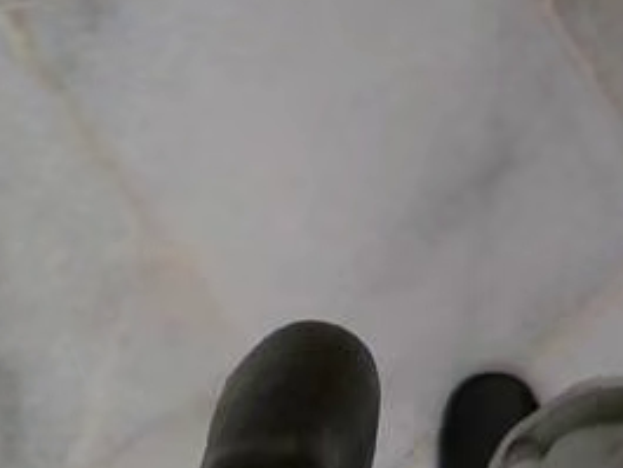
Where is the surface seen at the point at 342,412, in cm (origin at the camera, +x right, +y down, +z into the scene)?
(0.3, 1.7, 8.9)

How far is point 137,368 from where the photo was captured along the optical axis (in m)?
0.628

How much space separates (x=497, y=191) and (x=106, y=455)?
0.301 m

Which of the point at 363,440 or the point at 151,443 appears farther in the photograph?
the point at 151,443

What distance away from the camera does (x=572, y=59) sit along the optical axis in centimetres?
62.6

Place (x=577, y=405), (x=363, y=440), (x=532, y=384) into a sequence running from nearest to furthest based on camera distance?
1. (x=363, y=440)
2. (x=577, y=405)
3. (x=532, y=384)

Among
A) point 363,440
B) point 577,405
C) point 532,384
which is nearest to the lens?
point 363,440

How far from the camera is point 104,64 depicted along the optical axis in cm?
65.2

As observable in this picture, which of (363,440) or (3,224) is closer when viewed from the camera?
(363,440)

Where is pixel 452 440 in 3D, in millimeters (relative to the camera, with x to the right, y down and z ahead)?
(88, 131, 594)

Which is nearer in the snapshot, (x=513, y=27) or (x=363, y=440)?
(x=363, y=440)

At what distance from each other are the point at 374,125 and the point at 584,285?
0.170 meters

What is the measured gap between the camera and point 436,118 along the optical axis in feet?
2.064

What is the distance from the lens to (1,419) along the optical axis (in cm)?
63.3

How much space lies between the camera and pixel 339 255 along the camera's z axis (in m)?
0.624

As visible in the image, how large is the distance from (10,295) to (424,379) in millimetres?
268

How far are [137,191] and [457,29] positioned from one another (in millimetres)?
230

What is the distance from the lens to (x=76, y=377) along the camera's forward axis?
63.1 cm

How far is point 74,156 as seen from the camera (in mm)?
647

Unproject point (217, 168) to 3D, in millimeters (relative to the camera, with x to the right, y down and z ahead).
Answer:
(-59, -40, 638)

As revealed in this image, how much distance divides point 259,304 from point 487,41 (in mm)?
225

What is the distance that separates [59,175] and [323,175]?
0.545 ft

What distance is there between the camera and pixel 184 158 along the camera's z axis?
641 mm
